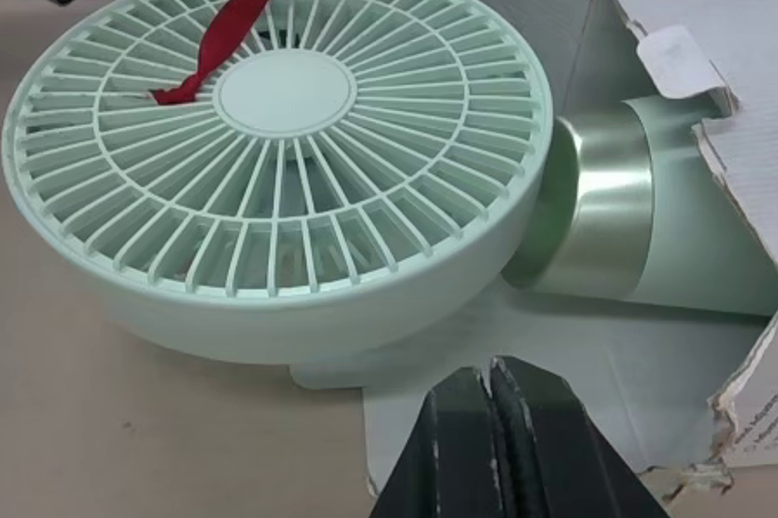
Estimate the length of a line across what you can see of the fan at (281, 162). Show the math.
Real size ≈ 13.2 cm
Edges: (2, 162), (544, 162)
Size in the image = 544 - 2 = 542 px
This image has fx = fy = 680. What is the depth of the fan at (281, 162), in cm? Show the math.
Distance from the camera = focal length × real size / size in the image = 680 × 13.2 / 542 = 16.6 cm
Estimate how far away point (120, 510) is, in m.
0.174
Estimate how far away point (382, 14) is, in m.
0.203
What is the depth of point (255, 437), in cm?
19.2
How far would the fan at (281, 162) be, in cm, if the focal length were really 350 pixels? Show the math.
Distance from the camera = focal length × real size / size in the image = 350 × 13.2 / 542 = 8.5 cm
